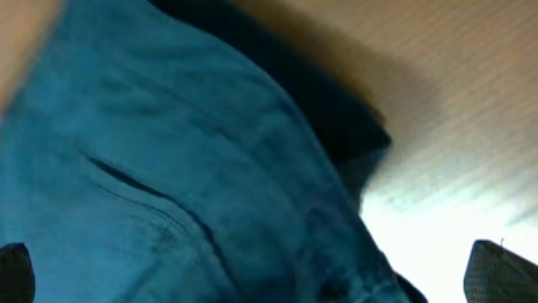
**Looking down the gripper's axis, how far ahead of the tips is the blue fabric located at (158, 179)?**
157 mm

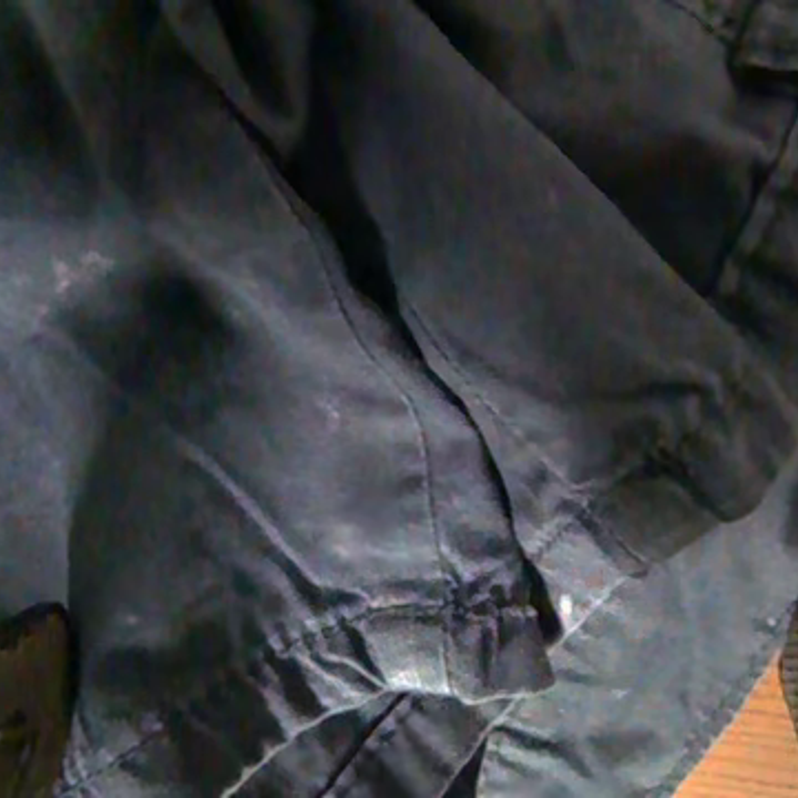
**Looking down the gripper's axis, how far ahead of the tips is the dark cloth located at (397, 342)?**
23 mm

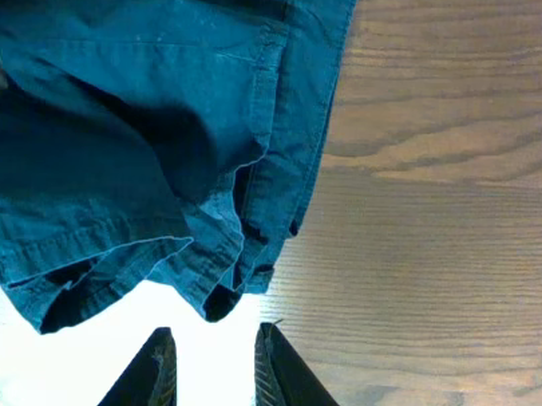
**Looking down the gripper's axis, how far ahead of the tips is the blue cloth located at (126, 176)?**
144 mm

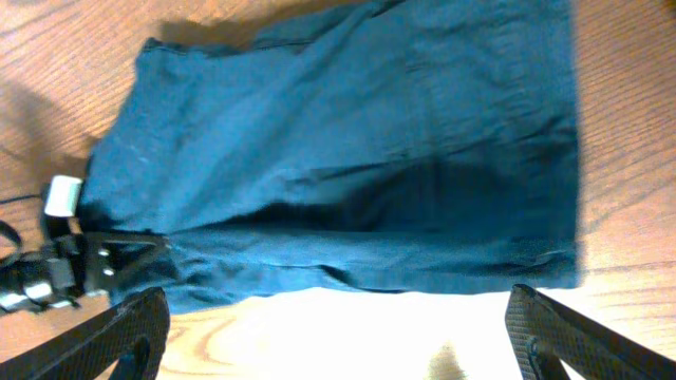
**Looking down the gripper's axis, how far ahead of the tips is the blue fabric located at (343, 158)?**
224 mm

